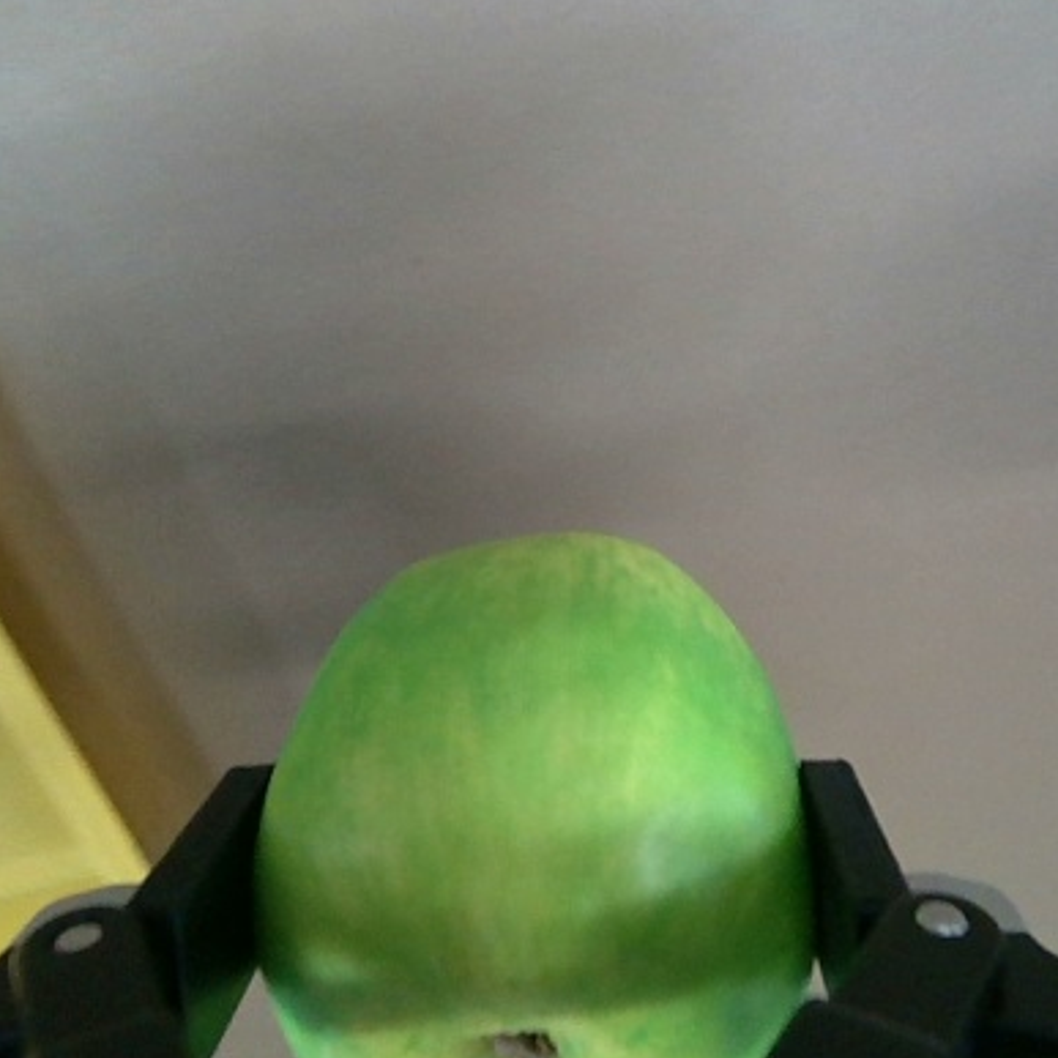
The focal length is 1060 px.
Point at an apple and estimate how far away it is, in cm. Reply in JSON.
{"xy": [534, 824], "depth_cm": 12.1}
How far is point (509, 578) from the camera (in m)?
0.151
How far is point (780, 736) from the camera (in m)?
0.146
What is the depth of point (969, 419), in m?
0.313
